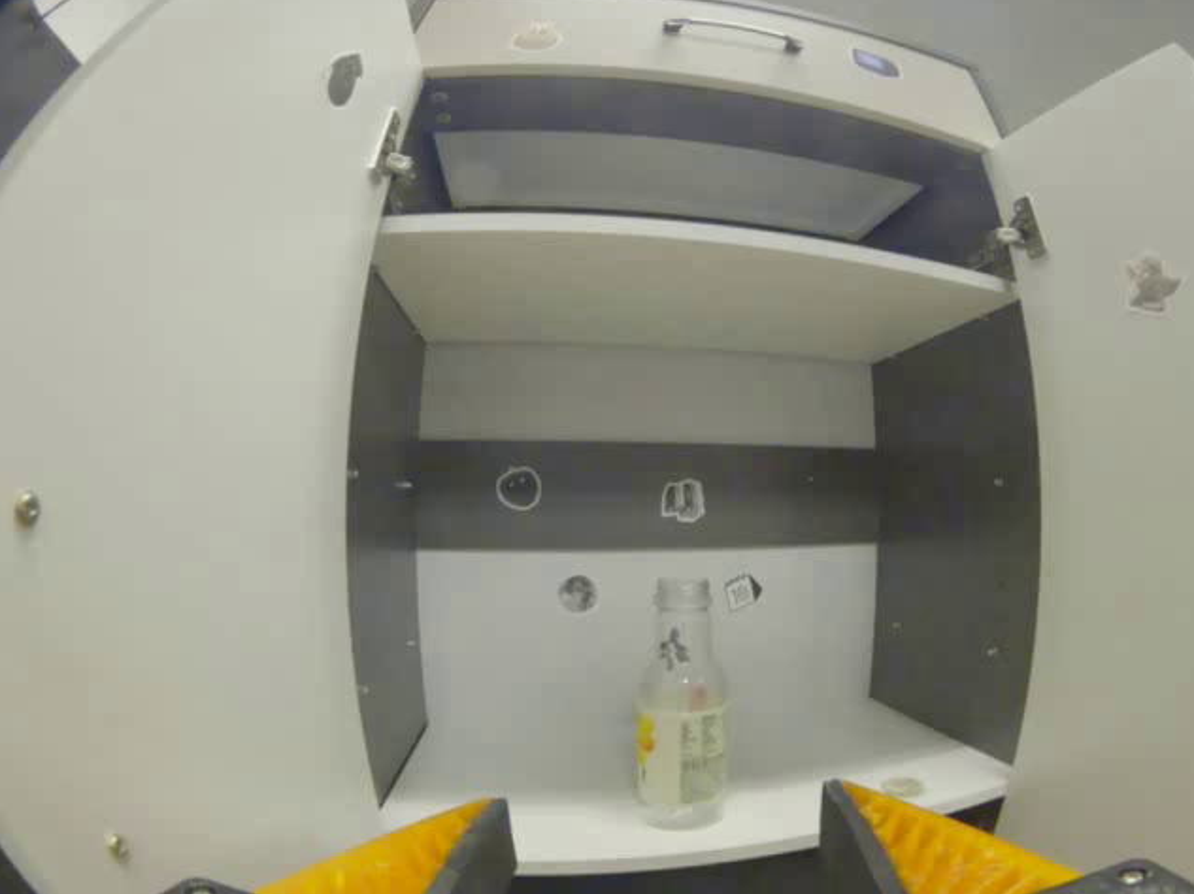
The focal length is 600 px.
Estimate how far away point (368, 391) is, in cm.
40.0
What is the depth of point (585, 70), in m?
0.347
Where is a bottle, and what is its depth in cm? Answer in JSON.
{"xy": [681, 704], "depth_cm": 37.9}
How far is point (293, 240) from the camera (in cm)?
21.3
